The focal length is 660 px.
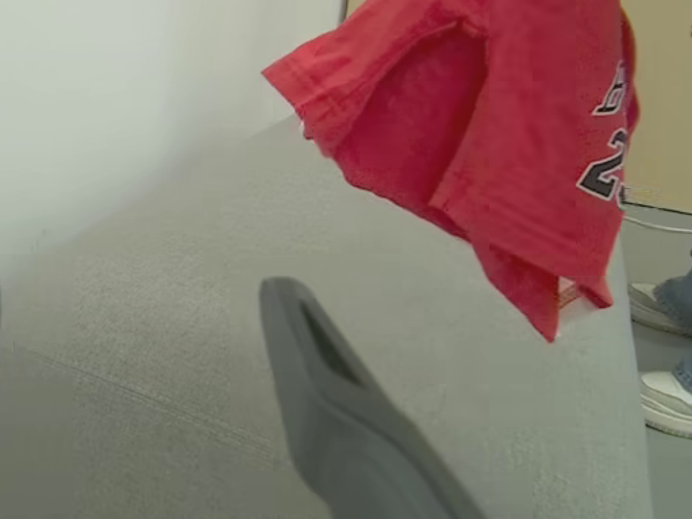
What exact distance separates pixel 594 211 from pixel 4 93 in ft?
2.435

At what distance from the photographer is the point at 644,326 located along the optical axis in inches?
56.84

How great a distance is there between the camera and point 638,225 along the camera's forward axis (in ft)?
6.732

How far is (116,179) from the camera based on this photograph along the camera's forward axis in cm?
111.1

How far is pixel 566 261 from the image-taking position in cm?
35.6

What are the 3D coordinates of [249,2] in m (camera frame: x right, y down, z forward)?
(-0.209, -0.577, 1.455)

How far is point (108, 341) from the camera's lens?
1.661 feet

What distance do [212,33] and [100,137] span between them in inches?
16.57

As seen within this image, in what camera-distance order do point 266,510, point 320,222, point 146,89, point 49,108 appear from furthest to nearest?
point 146,89
point 49,108
point 320,222
point 266,510

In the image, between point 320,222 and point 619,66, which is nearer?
point 619,66

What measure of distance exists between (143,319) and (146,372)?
0.055 metres

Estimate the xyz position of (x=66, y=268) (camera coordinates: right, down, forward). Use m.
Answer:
(-0.264, 0.009, 0.589)

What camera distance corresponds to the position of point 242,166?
87.5 centimetres

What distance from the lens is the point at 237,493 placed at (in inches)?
18.15

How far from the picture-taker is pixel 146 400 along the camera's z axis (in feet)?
1.572

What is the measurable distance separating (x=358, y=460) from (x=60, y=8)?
3.145 ft

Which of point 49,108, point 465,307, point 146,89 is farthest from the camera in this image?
point 146,89

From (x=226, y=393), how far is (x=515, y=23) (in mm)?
304

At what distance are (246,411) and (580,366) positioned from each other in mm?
278

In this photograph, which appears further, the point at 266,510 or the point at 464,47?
the point at 266,510

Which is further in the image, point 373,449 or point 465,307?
point 465,307

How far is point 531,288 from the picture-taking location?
1.256 ft

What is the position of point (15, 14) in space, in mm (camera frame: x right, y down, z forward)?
(-422, -327, 773)
